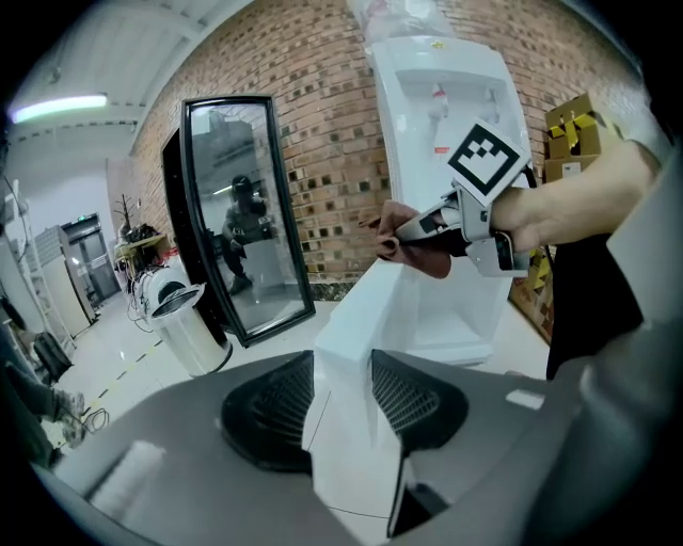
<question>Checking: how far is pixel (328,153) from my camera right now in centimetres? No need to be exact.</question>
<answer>62 cm or so.</answer>
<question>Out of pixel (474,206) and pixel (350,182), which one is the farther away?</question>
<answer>That would be pixel (350,182).</answer>
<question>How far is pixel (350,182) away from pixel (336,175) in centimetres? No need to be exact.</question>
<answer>About 7 cm, straight-line.</answer>
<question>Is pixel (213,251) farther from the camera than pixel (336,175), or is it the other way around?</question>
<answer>Pixel (336,175) is the more distant one.</answer>
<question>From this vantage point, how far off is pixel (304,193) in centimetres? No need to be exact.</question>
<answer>It's about 72 cm away.</answer>
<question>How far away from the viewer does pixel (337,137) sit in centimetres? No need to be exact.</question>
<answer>Its depth is about 58 cm.</answer>
